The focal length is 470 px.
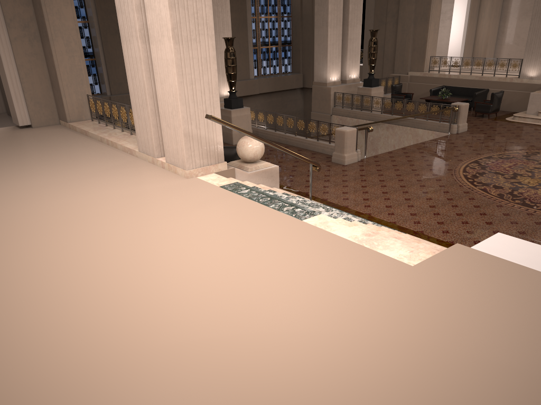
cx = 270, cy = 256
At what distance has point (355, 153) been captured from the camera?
36.7 feet

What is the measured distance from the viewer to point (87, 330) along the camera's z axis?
3659mm

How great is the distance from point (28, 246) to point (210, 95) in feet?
11.3

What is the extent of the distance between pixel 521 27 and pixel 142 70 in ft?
66.4

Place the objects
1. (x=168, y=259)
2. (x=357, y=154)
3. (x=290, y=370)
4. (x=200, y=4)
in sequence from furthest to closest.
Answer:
1. (x=357, y=154)
2. (x=200, y=4)
3. (x=168, y=259)
4. (x=290, y=370)

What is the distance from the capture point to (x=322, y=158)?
11678 mm

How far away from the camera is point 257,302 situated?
3.95m

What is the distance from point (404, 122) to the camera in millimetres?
14873

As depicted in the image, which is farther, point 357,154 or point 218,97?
point 357,154

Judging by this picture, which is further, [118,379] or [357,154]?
[357,154]

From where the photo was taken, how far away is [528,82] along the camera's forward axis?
52.5 feet

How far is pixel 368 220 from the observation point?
25.0 ft

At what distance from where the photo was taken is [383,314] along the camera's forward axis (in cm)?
373

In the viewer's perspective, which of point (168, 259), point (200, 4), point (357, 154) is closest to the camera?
point (168, 259)

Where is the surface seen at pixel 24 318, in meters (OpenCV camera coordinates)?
(-2.03, 0.52, 3.84)

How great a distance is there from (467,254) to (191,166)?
4324mm

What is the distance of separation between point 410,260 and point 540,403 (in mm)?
1946

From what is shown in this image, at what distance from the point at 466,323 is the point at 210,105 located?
16.7 ft

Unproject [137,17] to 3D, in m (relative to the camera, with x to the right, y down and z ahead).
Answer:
(-1.99, -3.58, 6.97)

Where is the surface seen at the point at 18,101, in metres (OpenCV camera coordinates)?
(-5.99, -3.68, 11.08)

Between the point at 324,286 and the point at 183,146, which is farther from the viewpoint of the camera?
the point at 183,146

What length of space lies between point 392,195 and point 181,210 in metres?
4.75

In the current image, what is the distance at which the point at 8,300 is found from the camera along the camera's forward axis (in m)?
4.11
